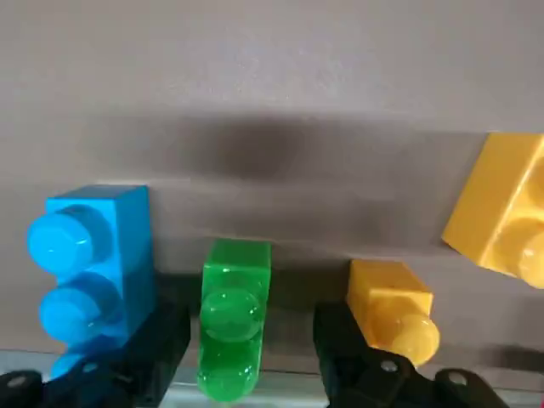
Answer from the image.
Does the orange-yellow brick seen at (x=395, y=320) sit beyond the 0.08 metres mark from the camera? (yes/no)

yes

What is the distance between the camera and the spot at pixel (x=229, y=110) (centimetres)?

16.9

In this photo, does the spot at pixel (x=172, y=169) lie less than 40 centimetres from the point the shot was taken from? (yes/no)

yes

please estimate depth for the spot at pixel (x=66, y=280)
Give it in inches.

5.8

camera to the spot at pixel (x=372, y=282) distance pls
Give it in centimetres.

16.0

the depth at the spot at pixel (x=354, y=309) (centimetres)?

17.5

